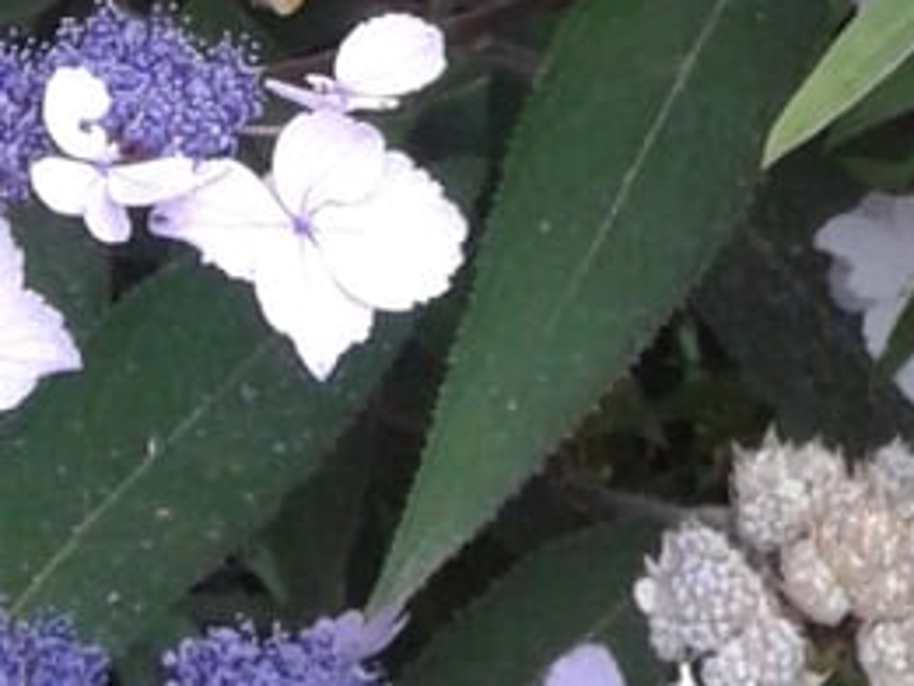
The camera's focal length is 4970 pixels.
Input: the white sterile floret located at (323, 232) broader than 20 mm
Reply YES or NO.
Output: YES
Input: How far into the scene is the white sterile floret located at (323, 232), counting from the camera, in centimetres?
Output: 58.5
